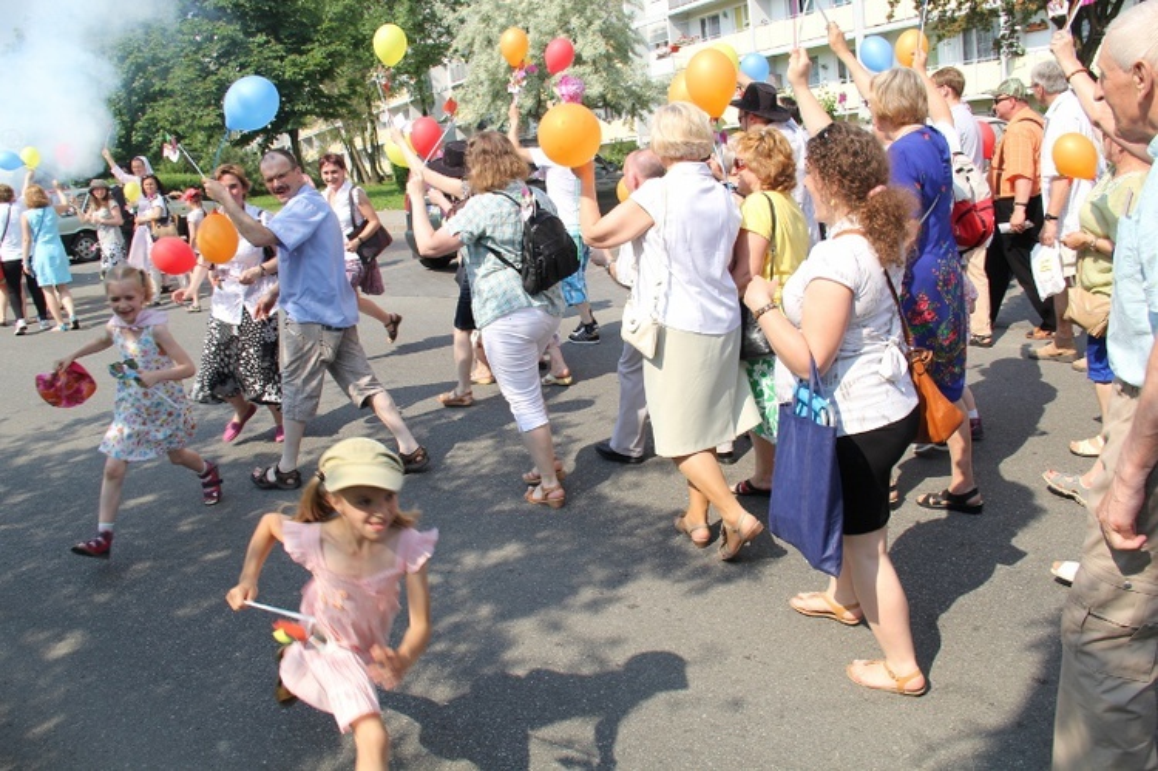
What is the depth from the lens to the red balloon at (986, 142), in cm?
793.6
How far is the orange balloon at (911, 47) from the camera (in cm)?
740.6
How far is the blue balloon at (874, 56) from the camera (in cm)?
814.8
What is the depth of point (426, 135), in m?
6.965
